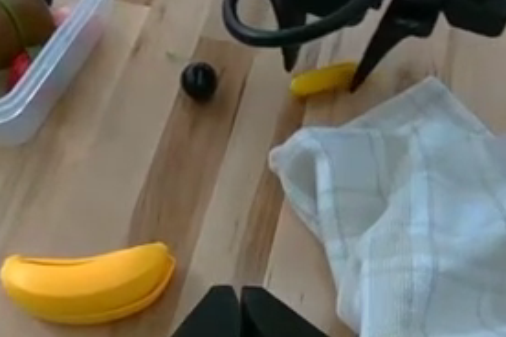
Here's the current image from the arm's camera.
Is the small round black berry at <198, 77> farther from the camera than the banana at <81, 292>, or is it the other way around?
My answer is the small round black berry.
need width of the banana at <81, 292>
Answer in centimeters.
I'd put it at 3.5 cm.
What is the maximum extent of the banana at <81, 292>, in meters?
Best guess, 0.088 m.
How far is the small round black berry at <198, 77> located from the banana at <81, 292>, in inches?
My estimate is 6.6 in.
